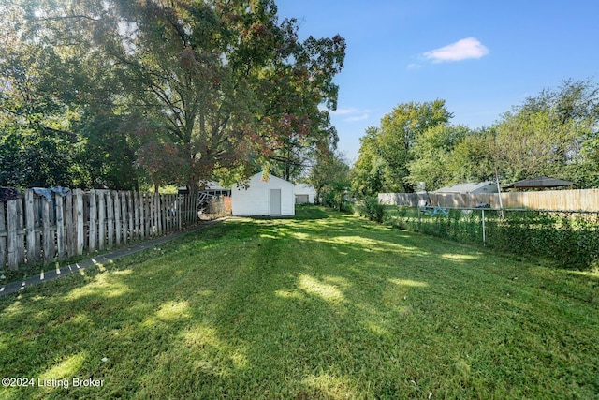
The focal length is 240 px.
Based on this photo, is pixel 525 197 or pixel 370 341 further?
pixel 525 197

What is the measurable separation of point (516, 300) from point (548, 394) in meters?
2.09

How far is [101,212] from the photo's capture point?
6.50 metres

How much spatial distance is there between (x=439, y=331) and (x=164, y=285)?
163 inches

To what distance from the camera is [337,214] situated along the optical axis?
21.2 meters

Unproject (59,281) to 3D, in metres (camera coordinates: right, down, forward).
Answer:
(-4.18, 1.42, 4.21)

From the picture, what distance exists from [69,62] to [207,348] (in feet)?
37.9

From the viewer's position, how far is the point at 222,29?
9039 mm

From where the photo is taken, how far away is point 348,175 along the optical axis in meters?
33.5

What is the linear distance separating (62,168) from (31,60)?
12.0 ft

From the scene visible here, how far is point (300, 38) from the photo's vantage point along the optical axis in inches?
452

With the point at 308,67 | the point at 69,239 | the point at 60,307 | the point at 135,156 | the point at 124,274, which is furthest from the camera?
the point at 308,67

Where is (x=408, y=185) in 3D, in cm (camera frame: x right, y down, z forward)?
(1418, -183, 3150)

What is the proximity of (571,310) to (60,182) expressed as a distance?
12821 millimetres

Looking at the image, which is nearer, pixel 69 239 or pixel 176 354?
pixel 176 354

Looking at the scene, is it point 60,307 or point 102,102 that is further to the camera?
point 102,102

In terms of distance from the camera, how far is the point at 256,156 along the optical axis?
47.3 feet

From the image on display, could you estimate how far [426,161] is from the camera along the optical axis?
27266 mm

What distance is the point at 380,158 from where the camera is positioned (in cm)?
3253

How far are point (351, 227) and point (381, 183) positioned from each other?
22174 mm

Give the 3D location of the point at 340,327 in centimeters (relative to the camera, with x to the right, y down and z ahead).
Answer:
(48, 150, 286)

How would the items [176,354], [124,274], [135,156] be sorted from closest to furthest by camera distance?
1. [176,354]
2. [124,274]
3. [135,156]

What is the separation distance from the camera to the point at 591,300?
3576 mm
